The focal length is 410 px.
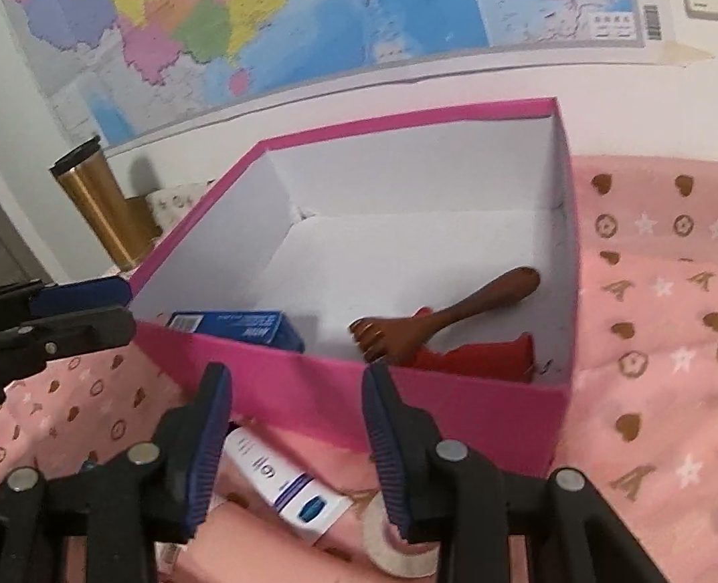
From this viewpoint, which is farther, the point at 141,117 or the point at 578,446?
the point at 141,117

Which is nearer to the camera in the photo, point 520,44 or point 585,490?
point 585,490

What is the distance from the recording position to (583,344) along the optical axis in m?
0.242

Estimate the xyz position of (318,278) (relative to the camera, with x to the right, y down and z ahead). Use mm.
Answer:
(-36, -12, 371)

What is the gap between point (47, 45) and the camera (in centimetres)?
45.3

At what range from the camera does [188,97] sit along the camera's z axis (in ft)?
1.443

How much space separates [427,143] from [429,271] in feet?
0.350

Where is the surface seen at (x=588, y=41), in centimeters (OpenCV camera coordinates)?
(18.5, -18.4, 23.7)

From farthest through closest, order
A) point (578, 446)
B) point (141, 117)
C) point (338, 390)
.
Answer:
point (141, 117) > point (578, 446) > point (338, 390)

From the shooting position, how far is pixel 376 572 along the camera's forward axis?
17.5 centimetres

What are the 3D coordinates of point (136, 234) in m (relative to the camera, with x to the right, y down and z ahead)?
(-0.320, -0.082, 0.531)

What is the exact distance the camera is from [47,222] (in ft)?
3.274

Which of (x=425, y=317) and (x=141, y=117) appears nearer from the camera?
(x=425, y=317)

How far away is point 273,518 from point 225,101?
0.428 metres

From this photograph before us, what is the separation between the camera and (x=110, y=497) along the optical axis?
5.6cm

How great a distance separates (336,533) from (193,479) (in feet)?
0.545

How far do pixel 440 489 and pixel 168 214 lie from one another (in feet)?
1.994

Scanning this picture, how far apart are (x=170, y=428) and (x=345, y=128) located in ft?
1.050

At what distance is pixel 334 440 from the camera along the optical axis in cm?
23.4

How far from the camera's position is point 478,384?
0.133 metres

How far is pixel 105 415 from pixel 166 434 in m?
0.320

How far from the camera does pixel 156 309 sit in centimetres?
29.8

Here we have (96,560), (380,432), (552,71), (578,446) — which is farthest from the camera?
(552,71)
